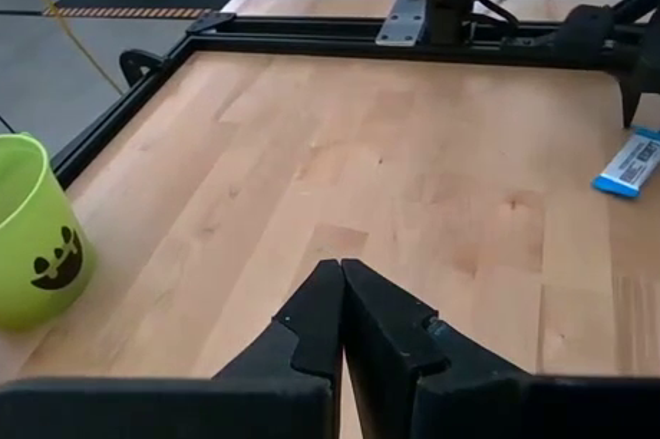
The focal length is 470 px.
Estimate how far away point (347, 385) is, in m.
0.324
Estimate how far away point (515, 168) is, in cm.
43.6
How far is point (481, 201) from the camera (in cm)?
41.7
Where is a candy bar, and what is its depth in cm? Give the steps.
Pixel: (636, 164)
Endpoints: (620, 150), (650, 174)
Apparent size = sqrt((650 - 620)^2 + (174 - 150)^2) = 38 px
True size: about 3.1 cm
Depth = focal length * true size / apparent size = 470 * 3.1 / 38 = 38.3 cm
